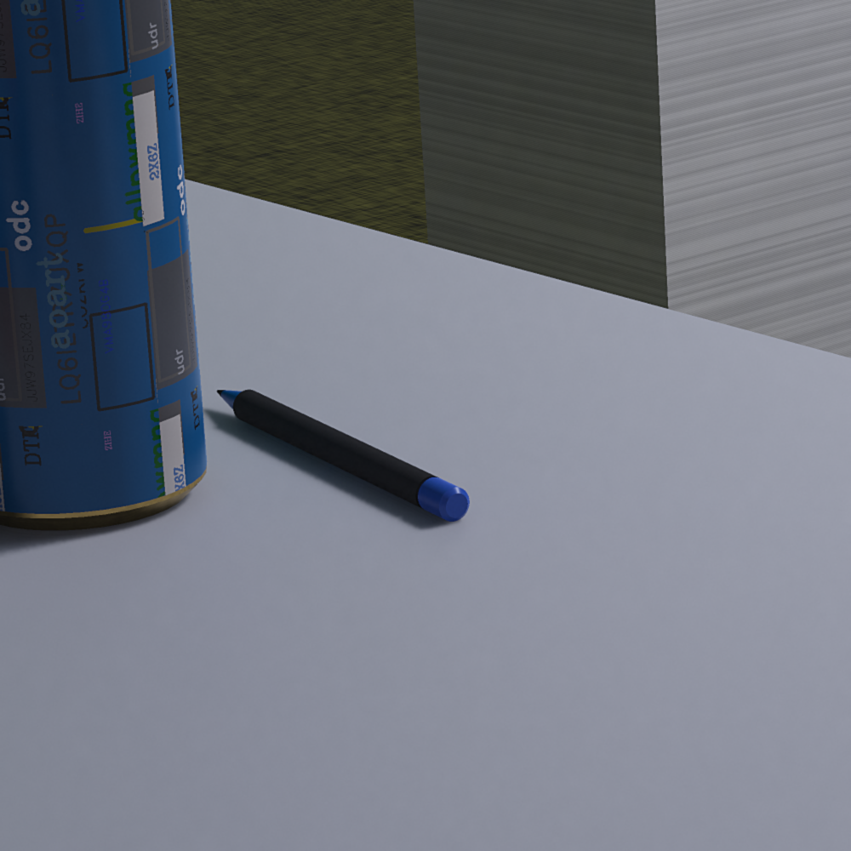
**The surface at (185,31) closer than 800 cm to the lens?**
yes

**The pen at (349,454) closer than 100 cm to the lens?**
yes

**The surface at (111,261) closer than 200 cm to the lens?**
yes

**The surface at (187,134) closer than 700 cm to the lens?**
yes

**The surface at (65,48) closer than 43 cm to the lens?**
no

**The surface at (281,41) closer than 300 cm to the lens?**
no

